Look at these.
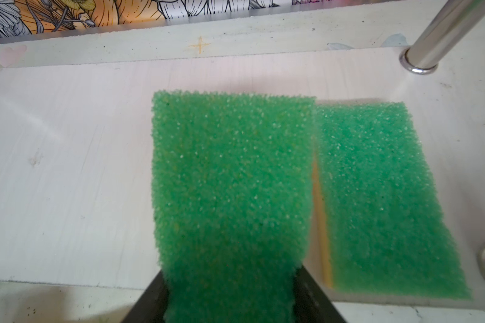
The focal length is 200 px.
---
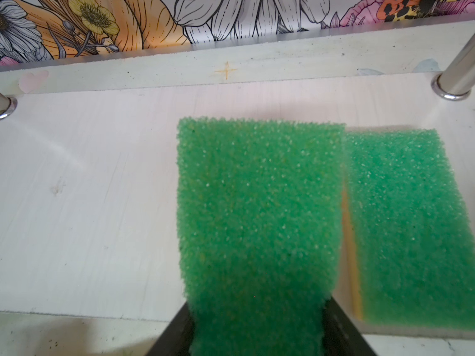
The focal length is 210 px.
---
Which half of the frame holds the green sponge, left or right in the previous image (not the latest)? right
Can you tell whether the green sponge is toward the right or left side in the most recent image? right
